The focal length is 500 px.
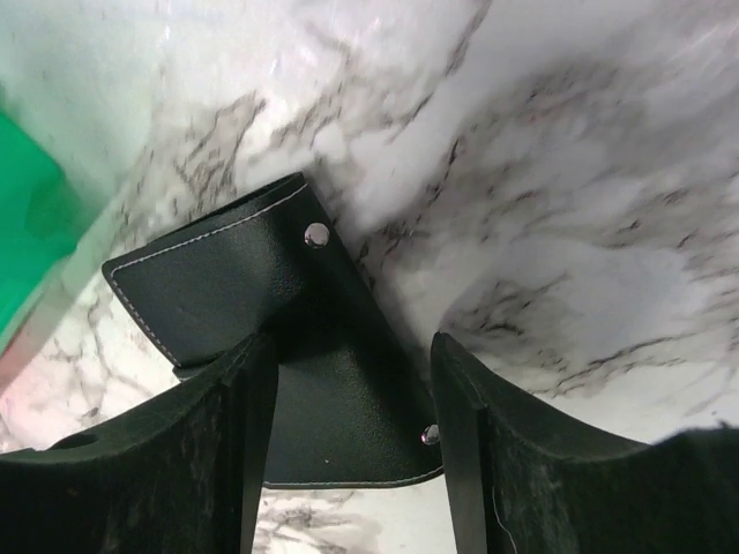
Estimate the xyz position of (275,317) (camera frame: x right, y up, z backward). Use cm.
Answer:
(-2.7, -1.2, -14.5)

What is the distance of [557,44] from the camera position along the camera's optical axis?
0.099 meters

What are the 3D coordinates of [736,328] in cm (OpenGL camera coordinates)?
(8.8, -1.2, -11.9)

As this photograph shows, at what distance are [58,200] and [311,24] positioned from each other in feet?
0.348

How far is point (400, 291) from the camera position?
14.5 centimetres

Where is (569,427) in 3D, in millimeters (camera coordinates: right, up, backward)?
(31, -24, -78)

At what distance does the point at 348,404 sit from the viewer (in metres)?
0.153

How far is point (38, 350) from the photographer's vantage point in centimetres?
23.3

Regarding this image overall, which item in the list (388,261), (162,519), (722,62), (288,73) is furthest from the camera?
(388,261)

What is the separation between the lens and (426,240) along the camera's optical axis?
133 millimetres

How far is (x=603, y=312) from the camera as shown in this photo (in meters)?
0.128

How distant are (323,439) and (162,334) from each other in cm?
6.3

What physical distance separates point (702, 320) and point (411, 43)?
0.312 ft

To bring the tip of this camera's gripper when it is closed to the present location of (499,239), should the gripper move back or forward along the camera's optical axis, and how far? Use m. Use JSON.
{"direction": "back", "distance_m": 0.023}

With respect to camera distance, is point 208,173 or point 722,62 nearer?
point 722,62

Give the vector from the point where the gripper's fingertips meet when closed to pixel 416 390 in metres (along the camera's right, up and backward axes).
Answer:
(0.019, -0.015, -0.005)

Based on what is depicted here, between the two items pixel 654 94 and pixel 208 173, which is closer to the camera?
pixel 654 94

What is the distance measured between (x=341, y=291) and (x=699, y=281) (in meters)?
0.087

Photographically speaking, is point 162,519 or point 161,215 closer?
point 162,519

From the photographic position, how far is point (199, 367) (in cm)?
16.7

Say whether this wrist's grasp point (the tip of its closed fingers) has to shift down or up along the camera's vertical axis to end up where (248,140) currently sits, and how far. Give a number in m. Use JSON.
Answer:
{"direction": "up", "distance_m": 0.056}

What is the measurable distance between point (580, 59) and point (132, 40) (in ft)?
0.357

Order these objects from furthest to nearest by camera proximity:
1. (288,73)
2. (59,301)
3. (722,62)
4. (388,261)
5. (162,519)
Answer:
(59,301)
(388,261)
(288,73)
(722,62)
(162,519)

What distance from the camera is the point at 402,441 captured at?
0.156 meters

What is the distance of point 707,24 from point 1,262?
174mm

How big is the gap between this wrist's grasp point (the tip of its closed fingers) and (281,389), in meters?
0.030

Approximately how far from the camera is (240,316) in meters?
0.149
